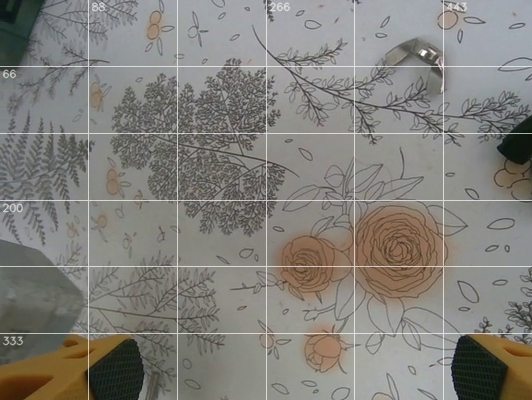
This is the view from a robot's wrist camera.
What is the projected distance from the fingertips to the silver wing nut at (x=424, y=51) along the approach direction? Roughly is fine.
0.09 m
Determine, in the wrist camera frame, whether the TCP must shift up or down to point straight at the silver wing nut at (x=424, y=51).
up
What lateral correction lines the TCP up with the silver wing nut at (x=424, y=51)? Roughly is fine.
0.05 m to the right
